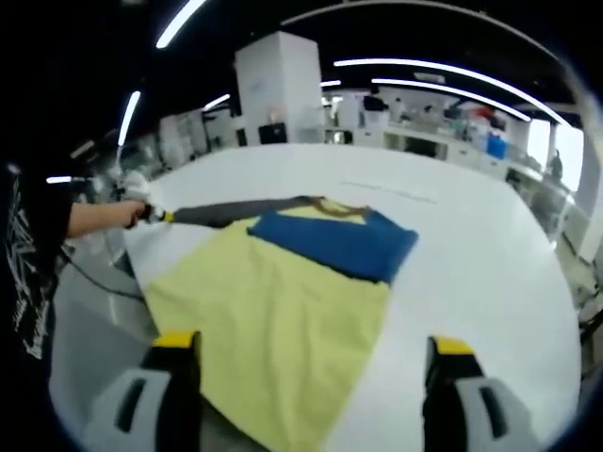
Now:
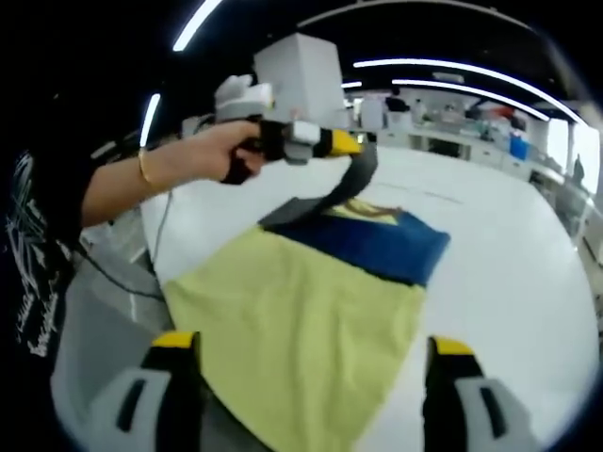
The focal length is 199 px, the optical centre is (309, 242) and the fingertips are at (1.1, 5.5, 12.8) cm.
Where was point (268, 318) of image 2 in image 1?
[241, 316]
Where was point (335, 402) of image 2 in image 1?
[306, 395]
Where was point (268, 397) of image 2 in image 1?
[246, 392]
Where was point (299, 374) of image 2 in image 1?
[273, 369]
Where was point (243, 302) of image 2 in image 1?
[218, 302]
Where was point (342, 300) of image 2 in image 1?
[311, 298]
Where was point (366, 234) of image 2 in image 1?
[334, 234]
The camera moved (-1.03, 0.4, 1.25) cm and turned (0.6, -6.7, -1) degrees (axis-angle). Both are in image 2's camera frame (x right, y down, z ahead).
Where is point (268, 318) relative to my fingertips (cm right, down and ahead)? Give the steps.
Same point in image 1: (241, 316)
Lens distortion: small
With the camera's turn undone = (241, 316) rotated by (-0.6, 6.7, 1) degrees = (265, 315)
Parallax in x = 265 - 268 = -3 px, too small to triangulate
Estimated depth ~ 22.6 cm
Right of the camera ~ -5.1 cm
Down from the camera ~ 9.4 cm
Offset = (right, down, depth) - fingertips = (-5.1, 9.4, 22.6) - (1.1, 5.5, 12.8) = (-6.2, 3.9, 9.8) cm
Between the fingers? no
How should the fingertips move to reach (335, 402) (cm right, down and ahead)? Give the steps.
Same point in image 1: (306, 395)
Lens distortion: too large to triangulate
Estimated depth ~ 13.5 cm
Right of the camera ~ 2.3 cm
Down from the camera ~ 14.6 cm
Offset = (right, down, depth) - fingertips = (2.3, 14.6, 13.5) - (1.1, 5.5, 12.8) = (1.2, 9.1, 0.7) cm
Between the fingers? no
